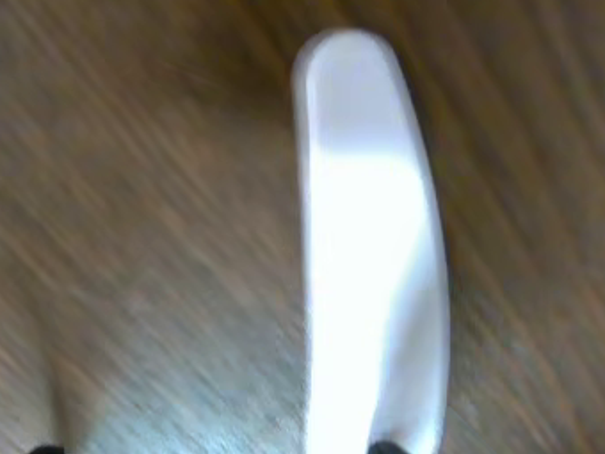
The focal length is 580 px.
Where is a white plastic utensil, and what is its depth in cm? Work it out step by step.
Location: (371, 216)
Endpoints: (306, 309), (447, 308)
Apparent size = √((447 − 306)² + (309 − 308)²) = 141 px
Physical size ≈ 2.1 cm
Depth = focal length × physical size / apparent size = 580 × 2.1 / 141 = 8.6 cm
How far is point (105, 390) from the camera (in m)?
0.096
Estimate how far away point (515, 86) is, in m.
0.076
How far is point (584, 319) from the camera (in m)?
0.089
